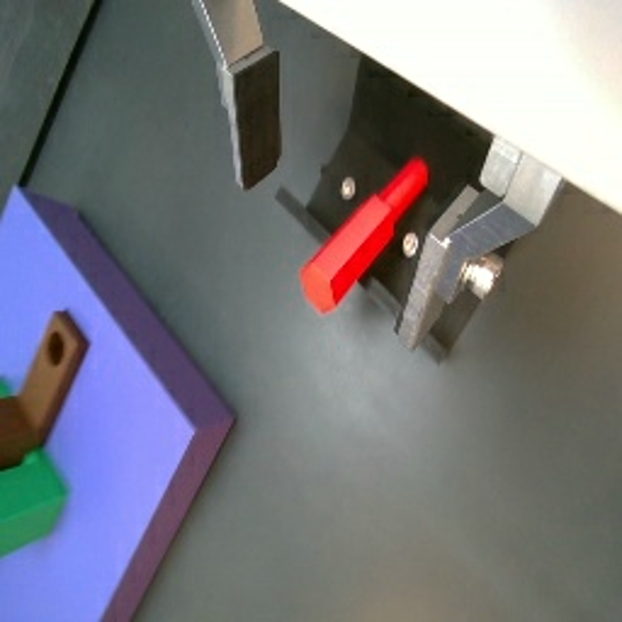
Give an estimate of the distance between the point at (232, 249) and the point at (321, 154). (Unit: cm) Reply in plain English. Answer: In the real scene, the point at (232, 249) and the point at (321, 154) are separated by 8.7 centimeters, point to point.
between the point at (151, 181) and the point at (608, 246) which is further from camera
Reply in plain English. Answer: Of the pair the point at (151, 181) and the point at (608, 246), the one farther out is the point at (151, 181).
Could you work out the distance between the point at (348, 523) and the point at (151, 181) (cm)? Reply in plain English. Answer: The Euclidean distance from the point at (348, 523) to the point at (151, 181) measures 26.2 centimeters.
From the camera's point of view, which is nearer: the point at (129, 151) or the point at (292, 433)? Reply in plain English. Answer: Comparing the point at (129, 151) and the point at (292, 433), the smaller distance from the camera belongs to the point at (292, 433).
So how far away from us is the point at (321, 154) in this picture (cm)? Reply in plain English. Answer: The estimated depth of the point at (321, 154) from the camera is 27.4 centimeters.
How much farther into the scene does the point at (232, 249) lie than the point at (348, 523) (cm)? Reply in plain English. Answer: The point at (232, 249) sits deeper in the scene than the point at (348, 523), by 4.1 centimeters.
